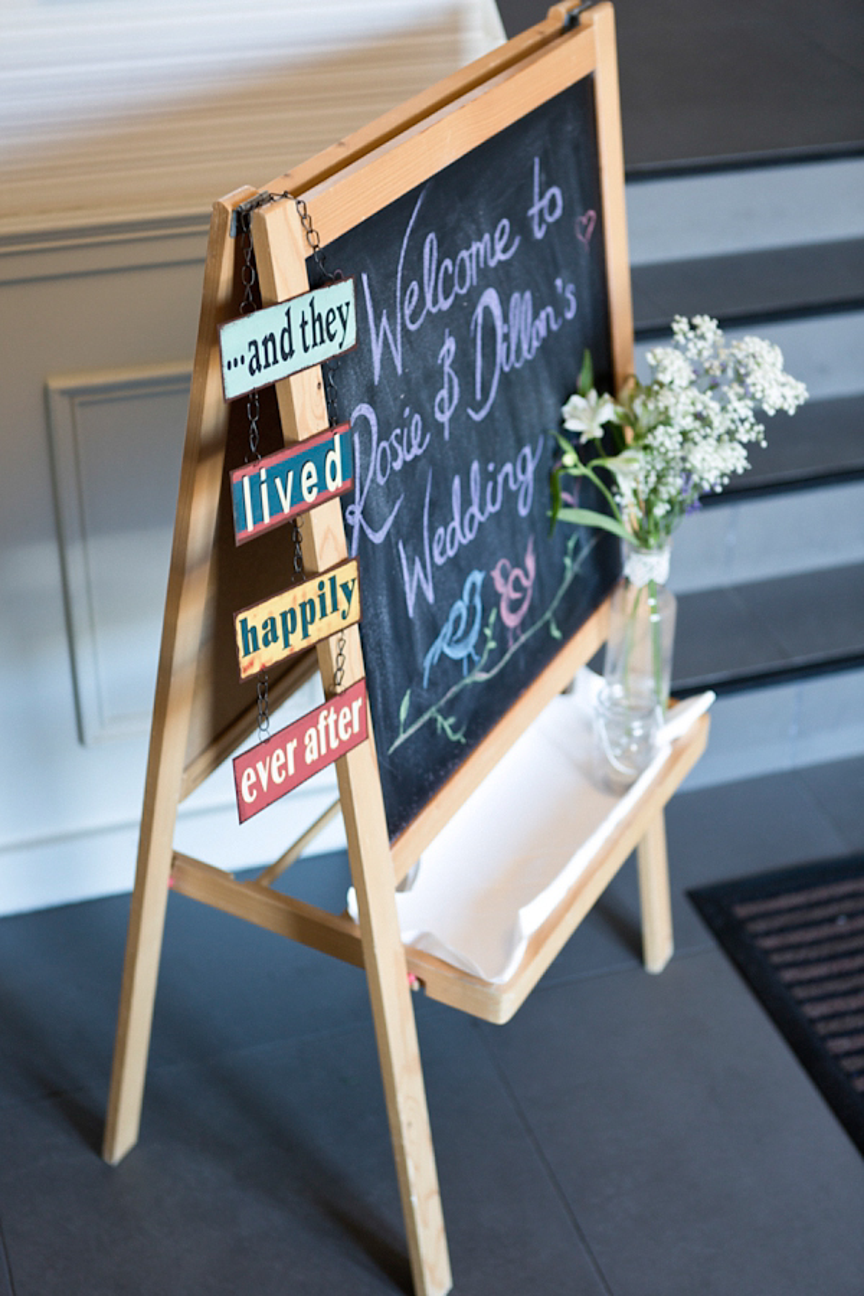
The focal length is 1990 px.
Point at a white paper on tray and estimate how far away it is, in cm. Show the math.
Position in the image: (523, 840)
Edge pixels: (431, 952), (704, 693)
Size in pixels = √((704 - 431)² + (952 - 693)²) = 376 px
Physical size ≈ 35.7 cm
Distance = focal length · physical size / size in pixels = 1990 · 35.7 / 376 = 188.9 cm
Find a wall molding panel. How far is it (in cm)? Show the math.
Position in the image: (117, 532)
Edge pixels: (108, 739), (120, 373)
Size in pixels = √((120 - 108)² + (739 - 373)²) = 366 px
Physical size ≈ 38.5 cm
Distance = focal length · physical size / size in pixels = 1990 · 38.5 / 366 = 209.3 cm
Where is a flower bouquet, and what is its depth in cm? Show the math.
Position in the image: (660, 480)
Edge pixels: (621, 739), (707, 316)
Size in pixels = √((707 - 621)² + (739 - 316)²) = 432 px
Physical size ≈ 40.4 cm
Distance = focal length · physical size / size in pixels = 1990 · 40.4 / 432 = 186.1 cm
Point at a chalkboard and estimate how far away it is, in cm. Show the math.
Position in the image: (471, 434)
Edge pixels: (396, 831), (506, 128)
Size in pixels = √((506 - 396)² + (831 - 128)²) = 712 px
Physical size ≈ 61.9 cm
Distance = focal length · physical size / size in pixels = 1990 · 61.9 / 712 = 173.0 cm
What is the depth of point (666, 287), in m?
2.557
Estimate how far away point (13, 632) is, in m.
2.133
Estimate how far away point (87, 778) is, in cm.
225.3
